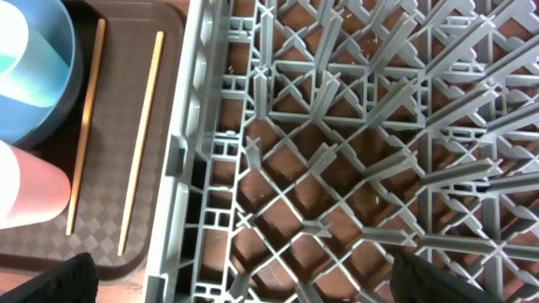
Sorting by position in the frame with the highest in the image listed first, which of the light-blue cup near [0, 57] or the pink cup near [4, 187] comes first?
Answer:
The light-blue cup.
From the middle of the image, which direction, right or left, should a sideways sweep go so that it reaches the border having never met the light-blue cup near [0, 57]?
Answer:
Right.
